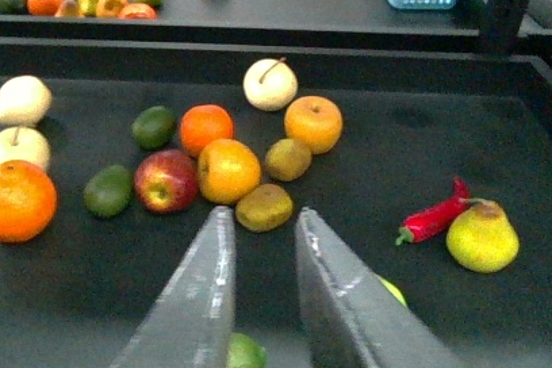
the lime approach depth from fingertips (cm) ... 22.0
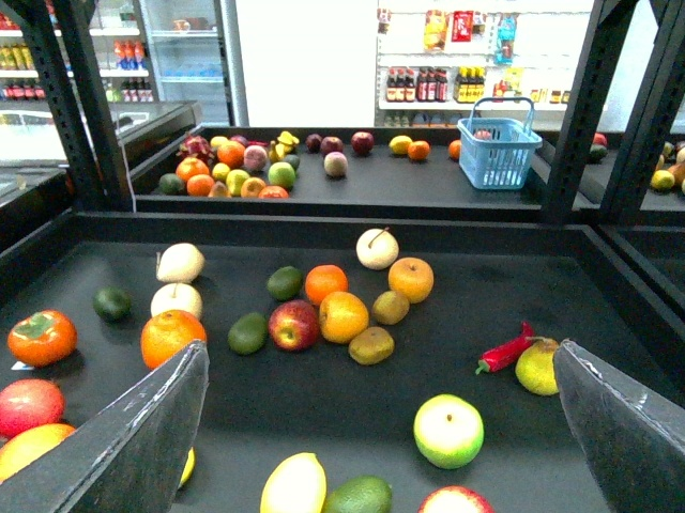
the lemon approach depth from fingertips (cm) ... 19.3
